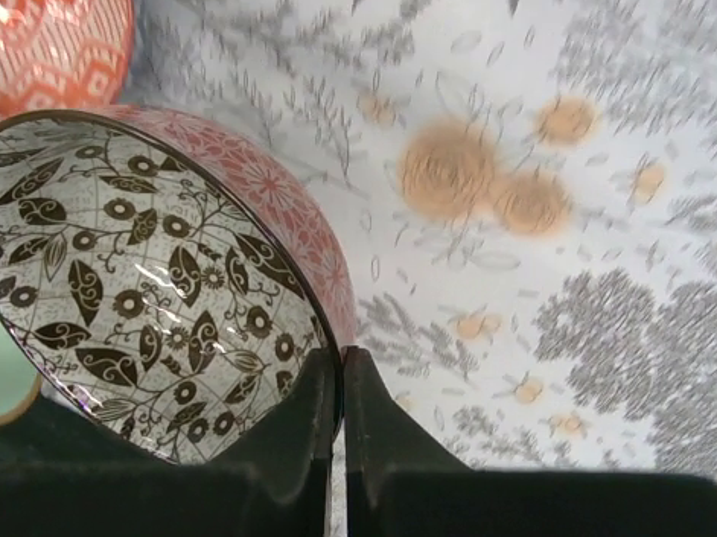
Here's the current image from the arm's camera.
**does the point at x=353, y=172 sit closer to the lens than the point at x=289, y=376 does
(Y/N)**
N.

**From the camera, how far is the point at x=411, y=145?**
28 cm.

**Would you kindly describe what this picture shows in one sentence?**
A dark gripper is holding the rim of a bowl with a brown leaf and flower pattern inside, above a white surface with a grey and orange floral print, with parts of other rounded items at the left edge.

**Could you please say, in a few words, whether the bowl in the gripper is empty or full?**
It is empty.

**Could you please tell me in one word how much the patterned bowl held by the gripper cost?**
Unknown

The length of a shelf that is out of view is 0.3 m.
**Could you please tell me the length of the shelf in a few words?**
It is 0.3 m.

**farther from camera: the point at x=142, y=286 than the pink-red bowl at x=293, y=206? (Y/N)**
Y.

